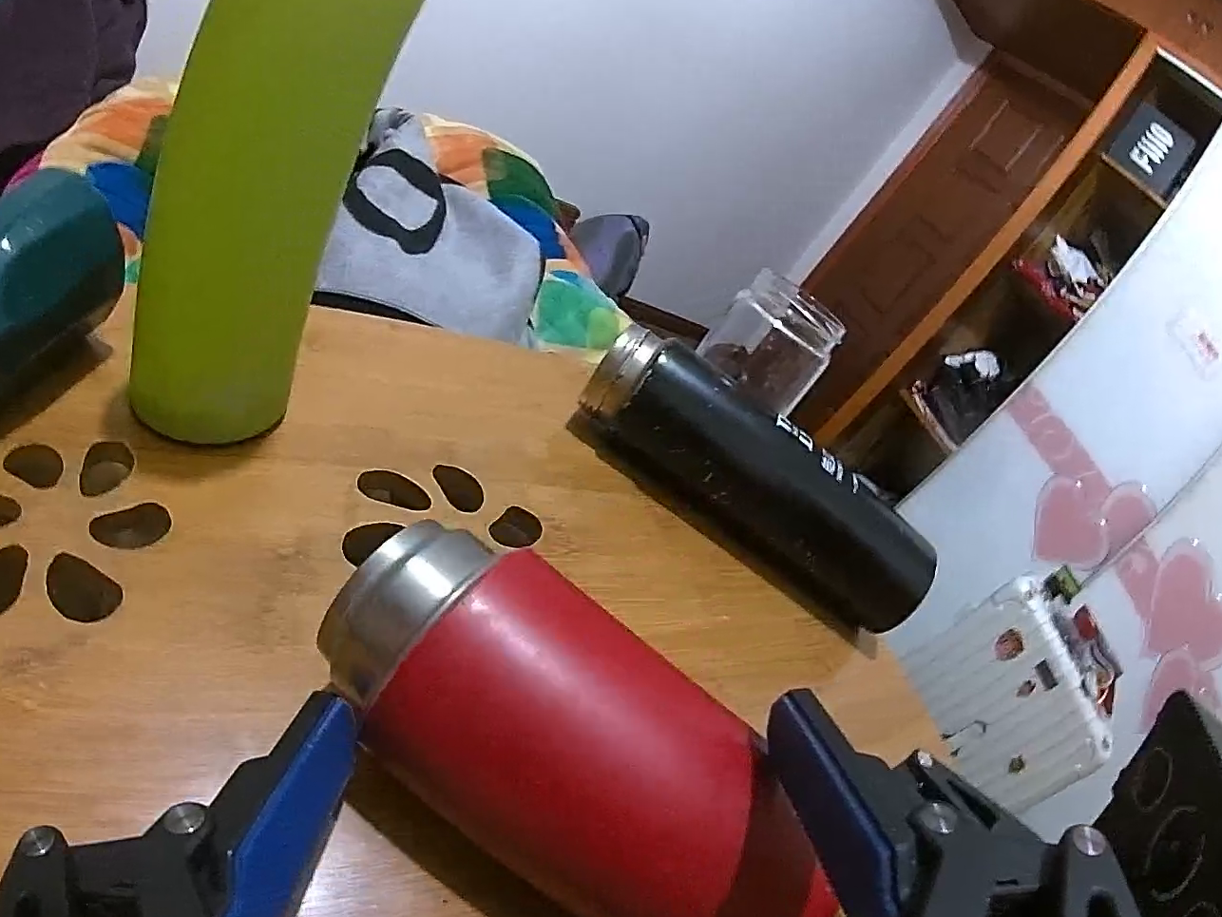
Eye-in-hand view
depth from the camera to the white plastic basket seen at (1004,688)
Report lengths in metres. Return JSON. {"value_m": 0.721}
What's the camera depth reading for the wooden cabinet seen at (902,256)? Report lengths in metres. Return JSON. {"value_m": 1.831}
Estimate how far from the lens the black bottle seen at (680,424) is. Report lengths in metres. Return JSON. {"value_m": 0.266}
